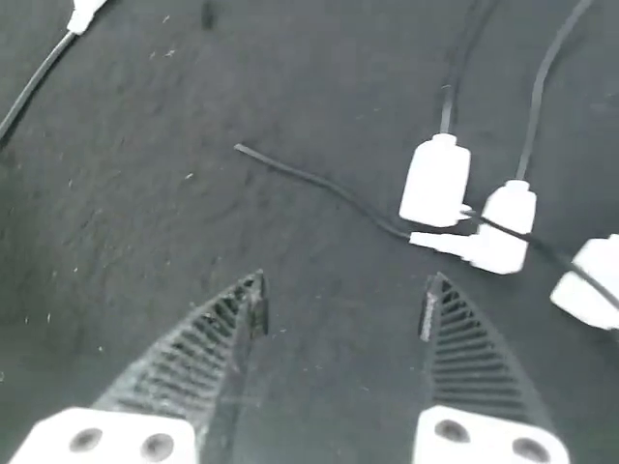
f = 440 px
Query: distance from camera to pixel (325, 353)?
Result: About 27.8 centimetres.
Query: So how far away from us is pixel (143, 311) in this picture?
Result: About 28.1 centimetres.
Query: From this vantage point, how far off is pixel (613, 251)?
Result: About 26.5 centimetres.
